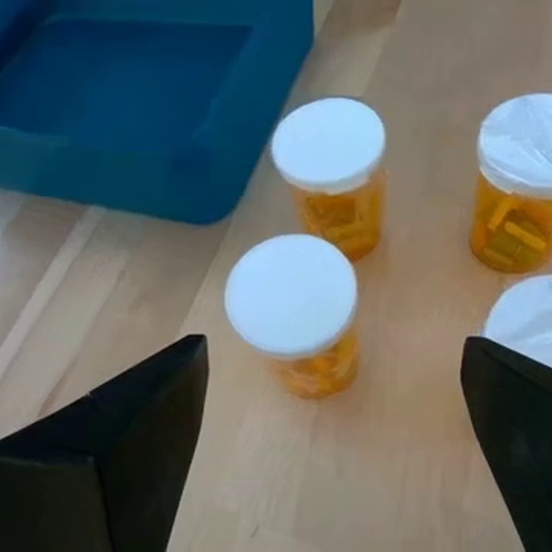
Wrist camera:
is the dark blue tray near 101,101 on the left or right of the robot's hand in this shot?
left
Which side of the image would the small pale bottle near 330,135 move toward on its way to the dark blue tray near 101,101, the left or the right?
left
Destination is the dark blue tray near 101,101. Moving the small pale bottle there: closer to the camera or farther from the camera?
farther
